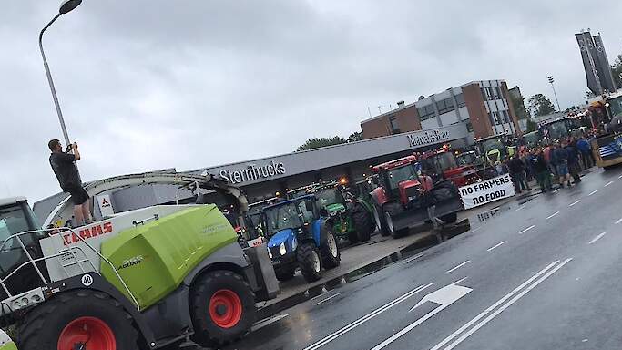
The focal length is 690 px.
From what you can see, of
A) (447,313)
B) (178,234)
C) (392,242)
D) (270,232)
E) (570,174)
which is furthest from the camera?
(570,174)

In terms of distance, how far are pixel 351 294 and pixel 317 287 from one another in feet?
12.0

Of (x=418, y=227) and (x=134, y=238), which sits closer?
(x=134, y=238)

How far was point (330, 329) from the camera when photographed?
41.5ft

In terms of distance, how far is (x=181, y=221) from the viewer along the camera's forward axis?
13784 millimetres

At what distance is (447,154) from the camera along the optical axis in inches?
1288

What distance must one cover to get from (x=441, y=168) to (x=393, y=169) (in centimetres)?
439

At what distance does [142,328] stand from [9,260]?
95.7 inches

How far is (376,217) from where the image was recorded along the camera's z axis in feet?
101

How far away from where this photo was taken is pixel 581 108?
183ft

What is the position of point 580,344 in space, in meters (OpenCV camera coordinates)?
(3.17, 1.99, 7.98)

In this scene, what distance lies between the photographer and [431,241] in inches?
937

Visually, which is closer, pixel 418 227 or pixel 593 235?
pixel 593 235

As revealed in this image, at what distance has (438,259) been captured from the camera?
722 inches

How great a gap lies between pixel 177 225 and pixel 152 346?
250 cm

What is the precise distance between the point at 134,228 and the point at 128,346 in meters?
2.38

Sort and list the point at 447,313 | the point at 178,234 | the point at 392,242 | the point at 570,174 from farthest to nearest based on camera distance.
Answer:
the point at 570,174
the point at 392,242
the point at 178,234
the point at 447,313

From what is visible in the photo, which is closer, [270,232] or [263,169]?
[270,232]

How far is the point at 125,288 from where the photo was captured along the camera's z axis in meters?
12.4

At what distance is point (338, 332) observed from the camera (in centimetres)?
1215

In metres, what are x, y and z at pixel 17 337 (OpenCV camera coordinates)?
(-4.43, 2.47, 10.66)

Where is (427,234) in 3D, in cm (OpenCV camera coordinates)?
(448, 230, 2645)

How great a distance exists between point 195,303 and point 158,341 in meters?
0.94
